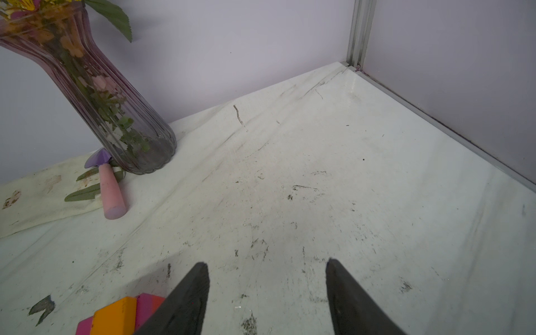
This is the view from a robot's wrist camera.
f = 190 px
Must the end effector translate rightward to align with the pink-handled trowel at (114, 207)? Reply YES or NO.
NO.
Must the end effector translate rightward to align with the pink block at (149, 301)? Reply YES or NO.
NO.
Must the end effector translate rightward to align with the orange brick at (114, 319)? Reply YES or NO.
NO.
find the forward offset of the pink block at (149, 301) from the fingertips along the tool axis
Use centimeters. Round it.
4
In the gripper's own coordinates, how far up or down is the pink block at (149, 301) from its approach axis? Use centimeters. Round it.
11 down
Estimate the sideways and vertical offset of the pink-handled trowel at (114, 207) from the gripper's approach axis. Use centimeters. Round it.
21 to the left / 9 down
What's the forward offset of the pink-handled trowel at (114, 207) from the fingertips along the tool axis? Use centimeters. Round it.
15
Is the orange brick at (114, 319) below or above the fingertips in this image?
Below.
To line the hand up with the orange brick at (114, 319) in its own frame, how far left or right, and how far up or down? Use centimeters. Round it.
12 to the left / 9 down
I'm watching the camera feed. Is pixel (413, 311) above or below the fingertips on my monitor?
Below.
